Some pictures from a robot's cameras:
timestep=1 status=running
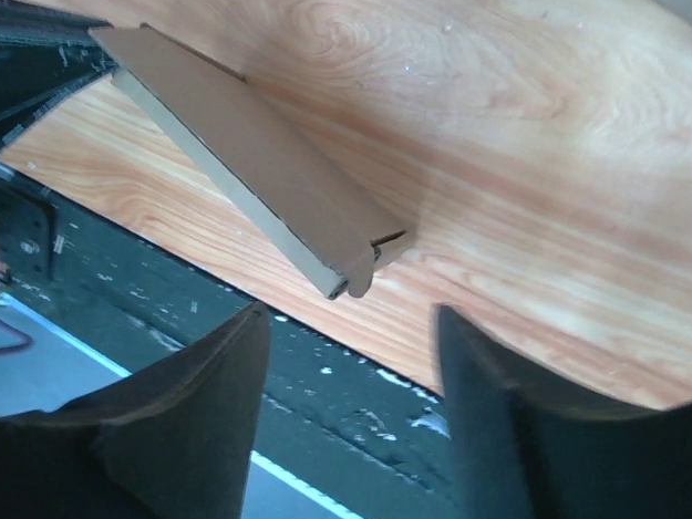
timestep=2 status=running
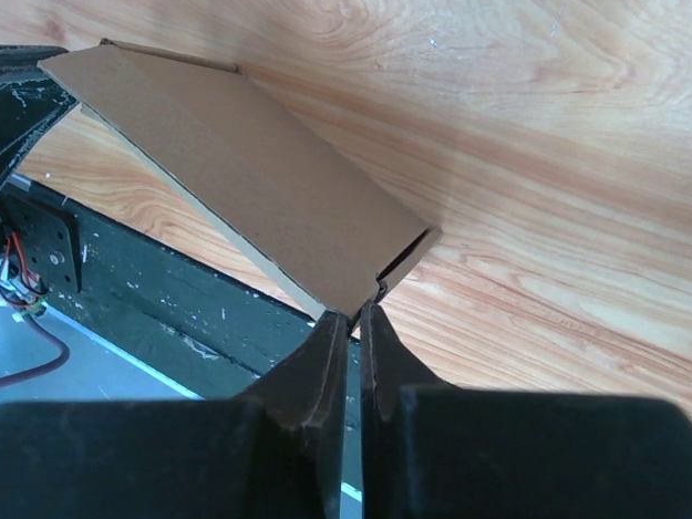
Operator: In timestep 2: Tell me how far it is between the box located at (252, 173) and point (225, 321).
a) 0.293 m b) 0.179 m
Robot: b) 0.179 m
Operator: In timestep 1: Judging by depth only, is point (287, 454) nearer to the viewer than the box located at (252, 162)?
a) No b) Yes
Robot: a) No
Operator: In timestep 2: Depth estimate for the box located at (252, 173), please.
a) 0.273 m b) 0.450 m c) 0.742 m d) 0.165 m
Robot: d) 0.165 m
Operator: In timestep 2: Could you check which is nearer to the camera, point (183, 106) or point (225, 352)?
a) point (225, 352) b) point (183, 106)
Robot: b) point (183, 106)
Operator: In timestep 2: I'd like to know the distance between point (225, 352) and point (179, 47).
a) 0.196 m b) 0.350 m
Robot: a) 0.196 m
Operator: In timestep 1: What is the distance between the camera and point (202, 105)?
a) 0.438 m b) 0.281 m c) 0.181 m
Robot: c) 0.181 m
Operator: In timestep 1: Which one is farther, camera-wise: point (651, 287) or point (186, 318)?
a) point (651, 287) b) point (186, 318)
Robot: b) point (186, 318)
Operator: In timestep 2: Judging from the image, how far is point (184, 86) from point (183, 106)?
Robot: 0.017 m
